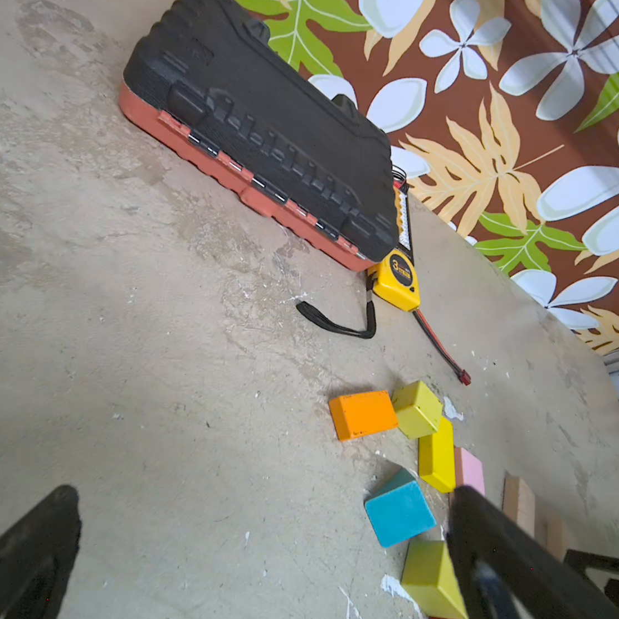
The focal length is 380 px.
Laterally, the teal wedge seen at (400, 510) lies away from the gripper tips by 9.7 centimetres right.
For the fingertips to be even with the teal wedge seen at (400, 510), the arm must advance 10.8 centimetres.
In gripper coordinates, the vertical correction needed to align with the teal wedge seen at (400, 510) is 15.3 centimetres down.
